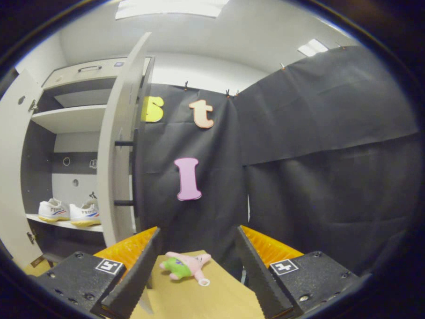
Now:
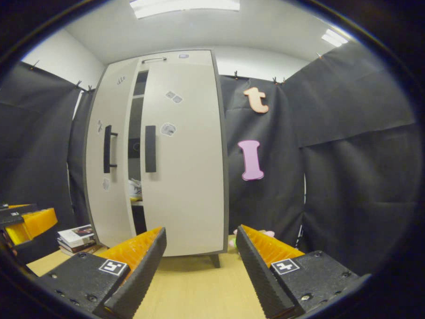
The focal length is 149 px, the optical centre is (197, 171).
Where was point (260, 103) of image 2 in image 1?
[204, 117]
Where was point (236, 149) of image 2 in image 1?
[172, 167]
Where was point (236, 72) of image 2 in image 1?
[186, 83]
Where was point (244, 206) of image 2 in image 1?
[179, 228]
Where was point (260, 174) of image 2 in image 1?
[197, 194]
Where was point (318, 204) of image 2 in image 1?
[264, 224]
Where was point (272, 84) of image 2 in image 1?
[224, 97]
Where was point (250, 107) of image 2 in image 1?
[193, 122]
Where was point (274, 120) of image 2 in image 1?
[218, 136]
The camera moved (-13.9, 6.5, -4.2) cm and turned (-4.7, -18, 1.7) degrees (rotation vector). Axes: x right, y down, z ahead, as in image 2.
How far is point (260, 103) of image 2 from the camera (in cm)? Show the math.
Match in image 1: (204, 117)
Lens distortion: too large to triangulate
Estimated depth ≈ 105.6 cm
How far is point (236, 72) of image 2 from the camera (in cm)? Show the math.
Match in image 1: (186, 83)
Lens distortion: too large to triangulate
Estimated depth ≈ 110.5 cm
